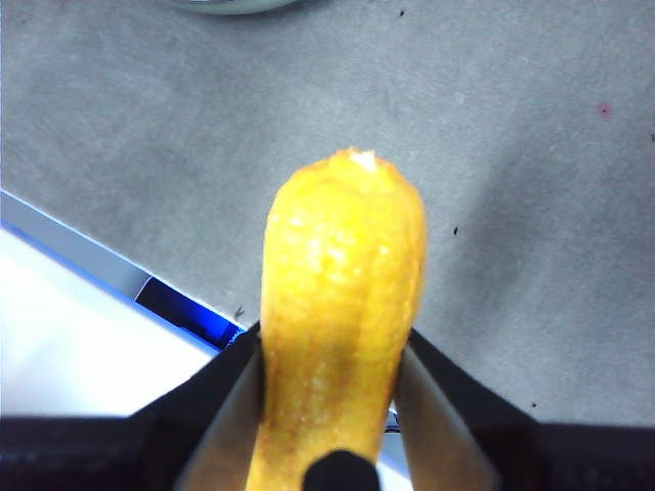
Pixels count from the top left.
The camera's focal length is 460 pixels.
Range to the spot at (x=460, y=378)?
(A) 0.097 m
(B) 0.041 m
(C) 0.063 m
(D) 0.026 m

A

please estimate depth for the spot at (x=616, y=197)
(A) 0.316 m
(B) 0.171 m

A

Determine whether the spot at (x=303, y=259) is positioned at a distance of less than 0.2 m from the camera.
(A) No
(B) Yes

B

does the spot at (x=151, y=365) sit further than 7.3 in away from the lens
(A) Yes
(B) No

A

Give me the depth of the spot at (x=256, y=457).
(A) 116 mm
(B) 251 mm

A

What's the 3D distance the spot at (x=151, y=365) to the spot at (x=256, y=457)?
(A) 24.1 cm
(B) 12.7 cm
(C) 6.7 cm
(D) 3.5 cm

A

